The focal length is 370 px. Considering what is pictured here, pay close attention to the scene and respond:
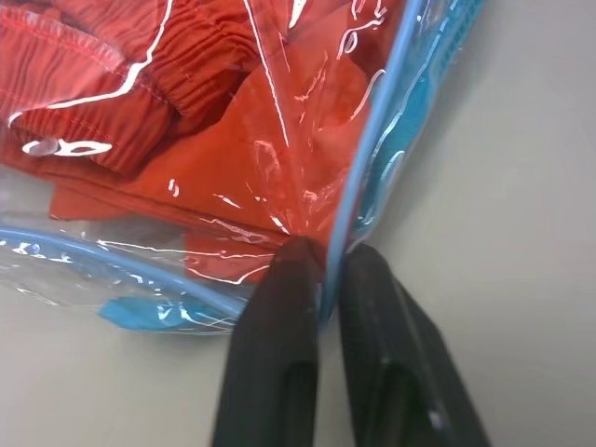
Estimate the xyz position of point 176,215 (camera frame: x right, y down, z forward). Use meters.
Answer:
(-0.037, -0.003, 0.112)

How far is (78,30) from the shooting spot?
0.12 metres

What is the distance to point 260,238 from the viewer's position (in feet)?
0.34

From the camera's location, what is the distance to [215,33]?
11.4 centimetres

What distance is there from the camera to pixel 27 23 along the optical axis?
0.12 m

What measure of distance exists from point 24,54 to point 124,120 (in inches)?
1.66

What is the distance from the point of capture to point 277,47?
0.359 feet

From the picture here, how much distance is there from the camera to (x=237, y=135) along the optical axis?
0.357ft

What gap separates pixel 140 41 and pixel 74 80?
2.4 cm

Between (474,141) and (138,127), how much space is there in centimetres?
10.5

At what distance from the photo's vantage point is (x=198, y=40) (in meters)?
0.11

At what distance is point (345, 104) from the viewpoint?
9.8 cm

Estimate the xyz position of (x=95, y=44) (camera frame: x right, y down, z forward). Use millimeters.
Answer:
(-66, -59, 118)

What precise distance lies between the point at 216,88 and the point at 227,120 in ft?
0.04

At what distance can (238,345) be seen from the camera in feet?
0.21

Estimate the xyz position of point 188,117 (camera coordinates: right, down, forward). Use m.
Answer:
(-0.035, -0.034, 0.117)

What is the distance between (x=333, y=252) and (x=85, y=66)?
0.10 metres

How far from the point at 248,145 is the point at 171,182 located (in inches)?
1.06
